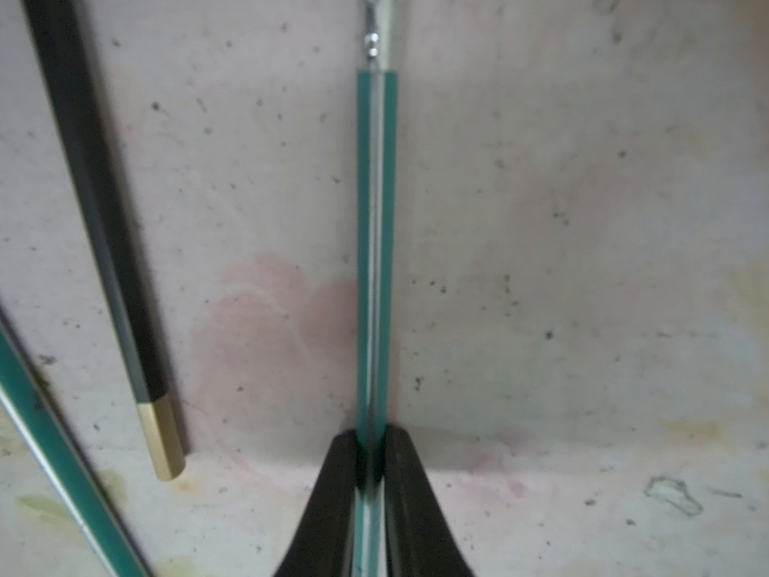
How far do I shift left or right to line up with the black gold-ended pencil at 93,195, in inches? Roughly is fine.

left by 2 inches

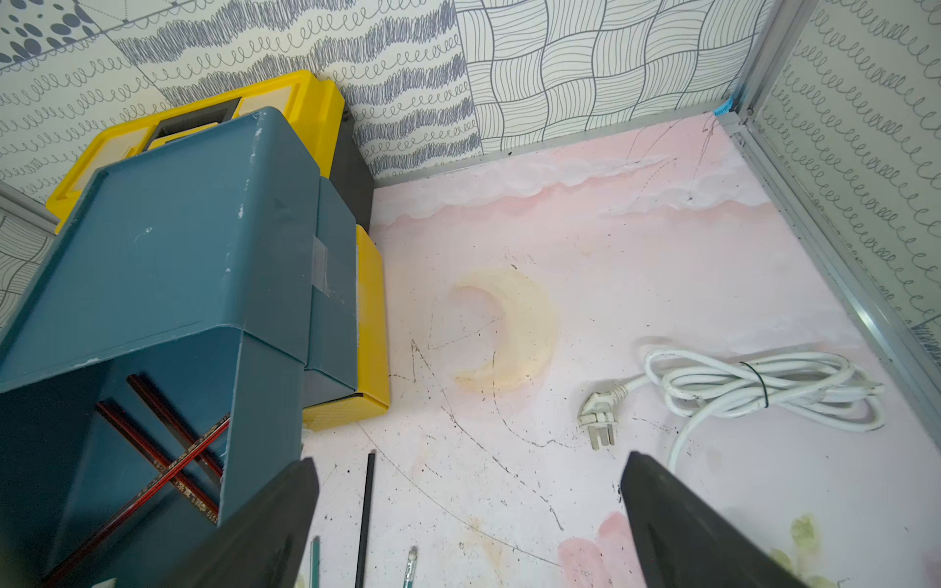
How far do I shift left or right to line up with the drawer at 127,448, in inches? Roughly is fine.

left by 10 inches

